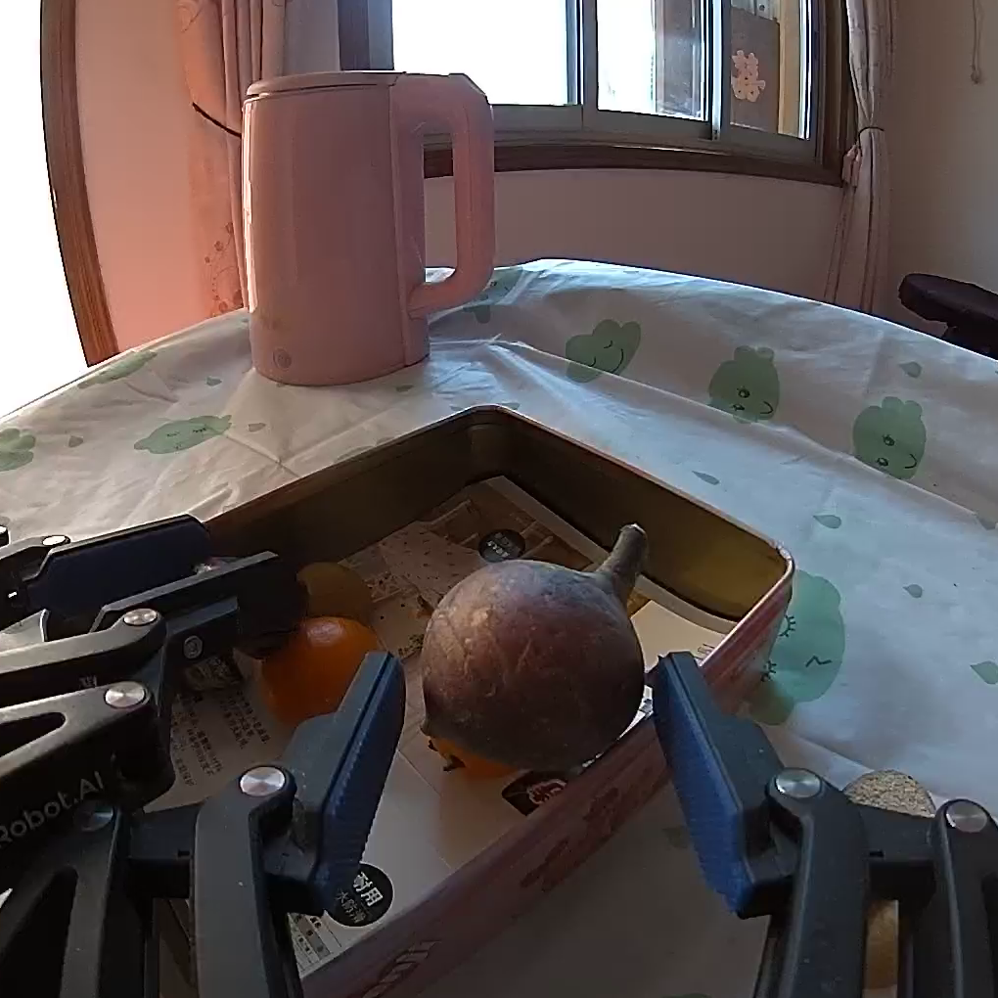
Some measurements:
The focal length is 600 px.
Determine the physical width of the dark fruit at [530, 658].
About 37 millimeters.
So how far away from us is the dark fruit at [530, 658] in this picture?
Maybe 90 millimeters.
